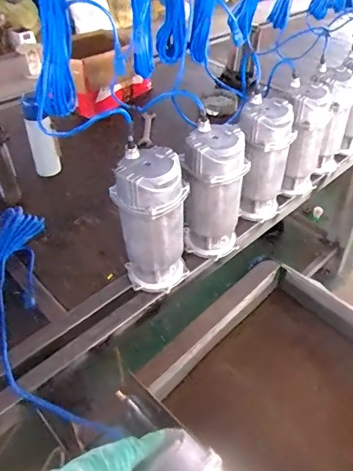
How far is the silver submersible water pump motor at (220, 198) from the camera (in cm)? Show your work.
Opposite edges: (225, 123), (202, 257)
Physical size ≈ 30.5 cm
Apparent size = sqrt((225 - 202)^2 + (257 - 123)^2) = 136 px
Focal length ≈ 430 px
Distance = focal length * physical size / apparent size = 430 * 30.5 / 136 = 96.4 cm
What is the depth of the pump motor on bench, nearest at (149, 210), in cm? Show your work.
Opposite edges: (150, 146), (150, 292)
Physical size ≈ 29.9 cm
Apparent size = 292 - 146 = 146 px
Distance = focal length * physical size / apparent size = 430 * 29.9 / 146 = 88.1 cm
